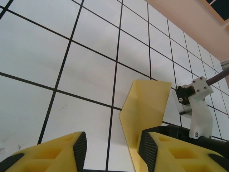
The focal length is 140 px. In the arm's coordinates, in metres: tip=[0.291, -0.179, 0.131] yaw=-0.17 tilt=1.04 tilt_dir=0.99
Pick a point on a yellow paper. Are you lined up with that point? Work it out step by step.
Yellow paper: pixel (143, 107)
Spot straight below the gripper: (62, 146)
Offset right in the image ~ 0.143 m
Offset up in the image ~ 0.074 m
Image right, in the arm's axes = (cos(yaw), sin(yaw)) = (cos(-0.17), sin(-0.17)) = (0.986, -0.169)
Image up, in the arm's axes = (-sin(yaw), cos(yaw)) = (0.169, 0.986)
Move = offset right * image right + offset up * image up = 0.143 * (0.986, -0.169) + 0.074 * (0.169, 0.986) = (0.154, 0.049) m
Goal = tip + move = (0.291, -0.179) + (0.154, 0.049) = (0.445, -0.130) m
Length of the move = sqrt(0.154**2 + 0.049**2) = 0.162 m
Lined up (within 0.02 m)? 0.162 >= 0.02, so no
